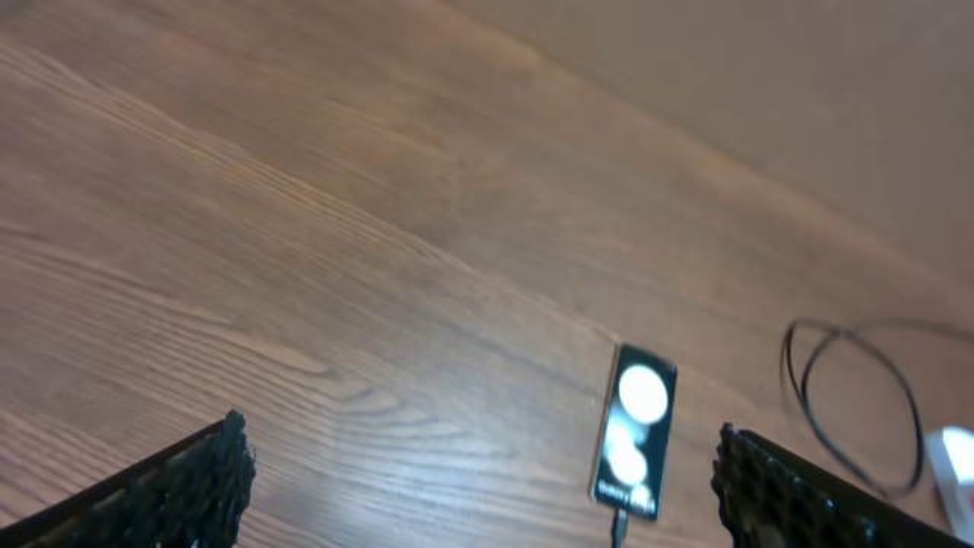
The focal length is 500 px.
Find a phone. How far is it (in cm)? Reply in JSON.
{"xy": [636, 416], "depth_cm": 49.8}
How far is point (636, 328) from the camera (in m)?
0.55
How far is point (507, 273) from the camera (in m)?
0.53
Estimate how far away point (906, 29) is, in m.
0.55
